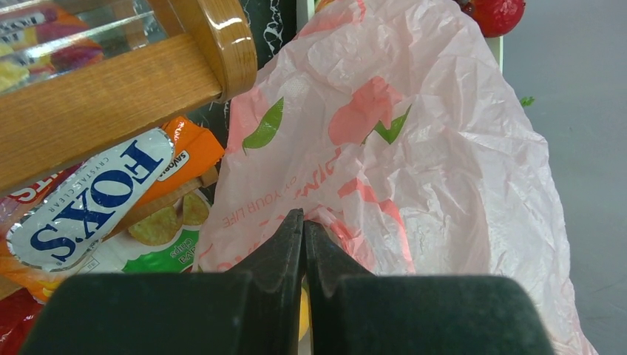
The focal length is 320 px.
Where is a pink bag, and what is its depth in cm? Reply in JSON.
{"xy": [384, 140], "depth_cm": 18.3}
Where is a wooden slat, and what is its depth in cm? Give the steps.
Pixel: (81, 111)
Edges: (79, 70), (112, 145)
Size in pixels = √((112 - 79)² + (145 - 70)²) = 82 px
Physical size ≈ 2.0 cm
Depth = focal length · physical size / size in pixels = 320 · 2.0 / 82 = 7.8 cm
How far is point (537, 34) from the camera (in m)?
0.539
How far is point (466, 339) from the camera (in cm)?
3.0
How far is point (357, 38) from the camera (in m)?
0.218
